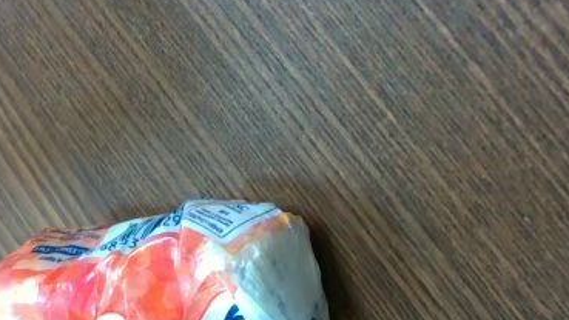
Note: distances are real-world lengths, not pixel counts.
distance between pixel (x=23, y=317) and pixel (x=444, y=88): 0.10 meters
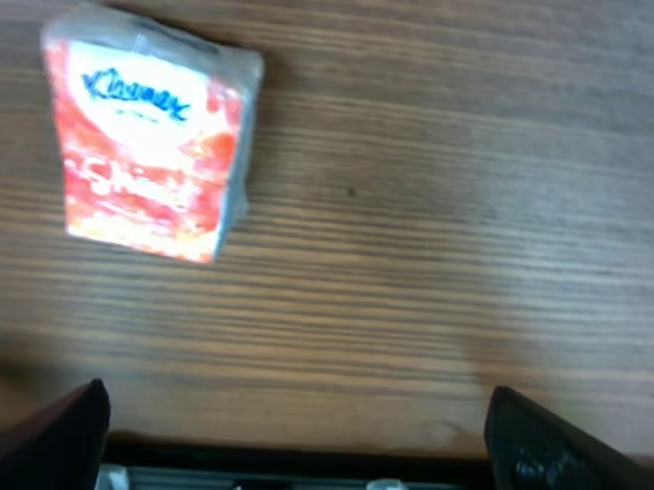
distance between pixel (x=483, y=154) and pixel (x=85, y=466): 0.15 meters
